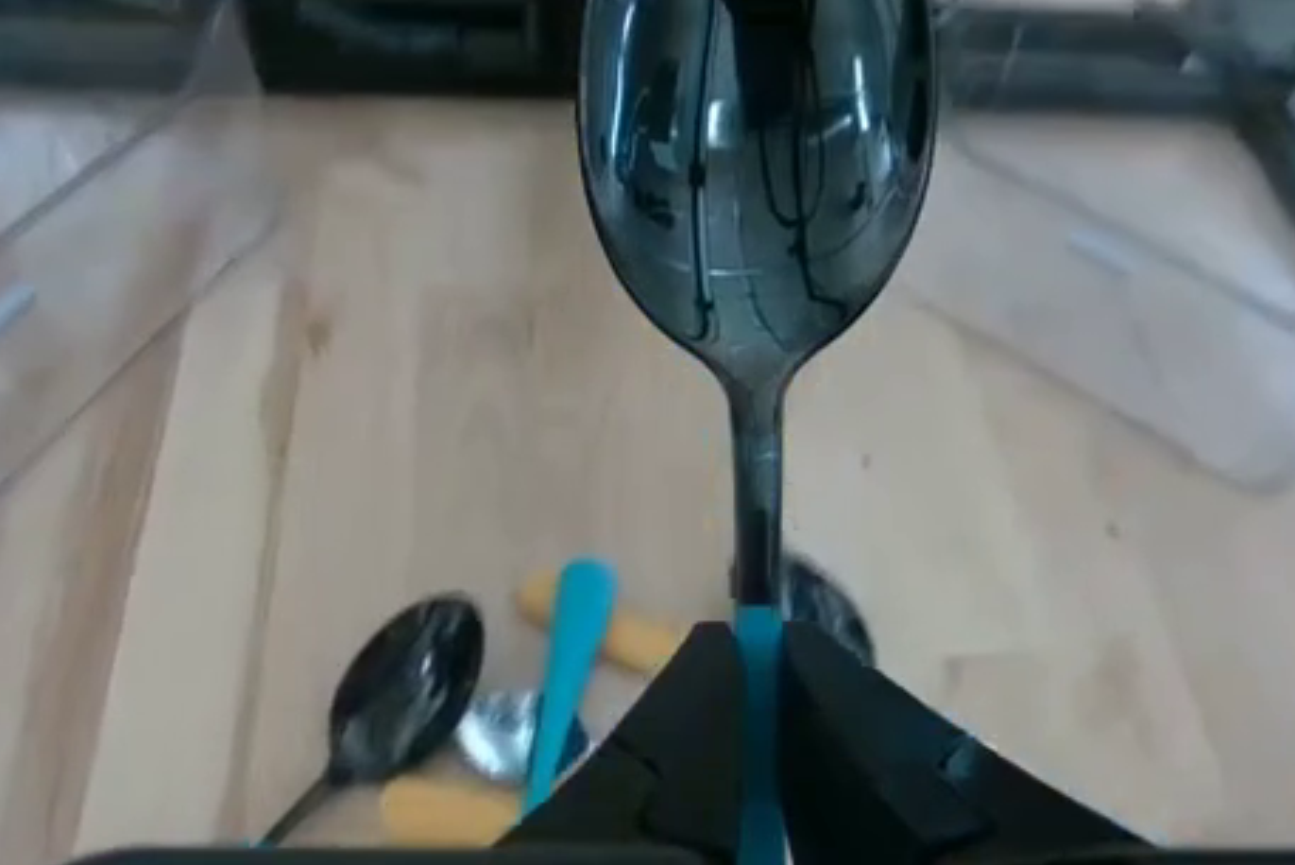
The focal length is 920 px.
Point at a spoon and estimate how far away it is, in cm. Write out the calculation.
Pixel: (409, 679)
Edges: (333, 707), (429, 755)
Size in the image = sqrt((429 - 333)**2 + (755 - 707)**2) = 107 px
Physical size ~ 3.4 cm
Distance = focal length * physical size / size in the image = 920 * 3.4 / 107 = 29.2 cm
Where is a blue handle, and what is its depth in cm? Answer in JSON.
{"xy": [585, 585], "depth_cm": 32.0}
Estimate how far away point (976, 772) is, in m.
0.067
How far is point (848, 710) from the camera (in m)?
0.079
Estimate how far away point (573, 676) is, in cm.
30.3
